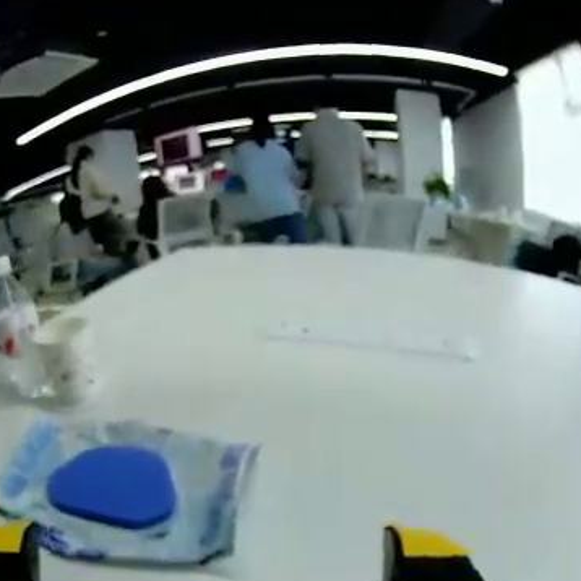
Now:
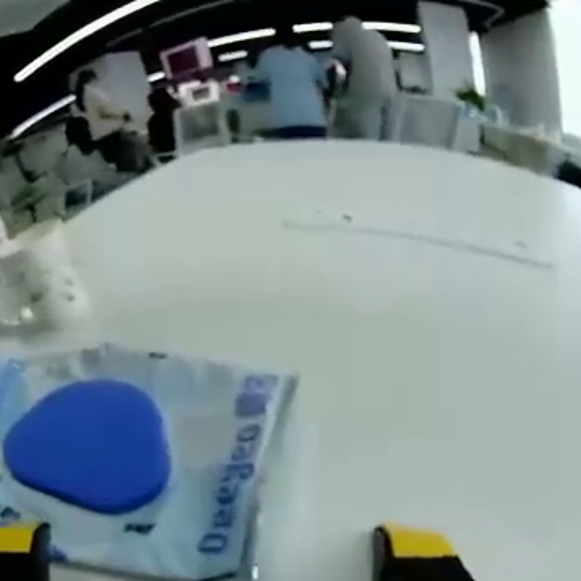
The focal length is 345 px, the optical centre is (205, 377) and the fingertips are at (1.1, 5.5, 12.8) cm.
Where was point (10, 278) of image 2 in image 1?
[44, 360]
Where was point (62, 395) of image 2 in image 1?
[93, 453]
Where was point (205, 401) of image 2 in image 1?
[199, 460]
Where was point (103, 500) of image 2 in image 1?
[128, 520]
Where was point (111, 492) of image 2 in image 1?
[134, 514]
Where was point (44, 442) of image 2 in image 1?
[81, 484]
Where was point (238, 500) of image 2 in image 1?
[223, 514]
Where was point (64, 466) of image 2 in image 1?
[100, 499]
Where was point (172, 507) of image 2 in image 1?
[180, 521]
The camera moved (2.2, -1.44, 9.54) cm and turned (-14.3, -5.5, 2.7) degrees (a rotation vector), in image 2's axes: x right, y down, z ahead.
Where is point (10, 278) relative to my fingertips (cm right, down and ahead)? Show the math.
Same point in image 1: (44, 360)
Lens distortion: too large to triangulate
Estimated depth ~ 24.7 cm
Right of the camera ~ -16.4 cm
Down from the camera ~ -8.4 cm
Offset = (right, down, depth) - fingertips = (-16.4, -8.4, 24.7) - (1.1, 5.5, 12.8) = (-17.5, -13.9, 11.9) cm
Would the fingertips close on that exact spot? no
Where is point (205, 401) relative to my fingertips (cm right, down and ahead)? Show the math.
Same point in image 1: (199, 460)
Lens distortion: small
Without the rotation = (199, 460) rotated by (14.3, 5.5, -2.7) degrees = (234, 372)
Shift in x = 234 - 205 = 29 px
Pixels from centre = 234 - 205 = 29 px
Depth = (focal length * move right - pixels from centre * move ahead) / shift = (345 * 2.2 - 29 * 9.54) / 29 = (759 - 276.66) / 29 = 482.34 / 29 = 16.6 cm
Right of the camera = (x - centre x) * depth / focal length = (205 - 205) * 16.6 / 345 = 0.0 cm
Down from the camera = (y - centre y) * depth / focal length = (401 - 377) * 16.6 / 345 = 1.2 cm
Offset = (right, down, depth) - fingertips = (0.0, 1.2, 16.6) - (1.1, 5.5, 12.8) = (-1.1, -4.3, 3.8) cm
Would the fingertips close on that exact spot? no
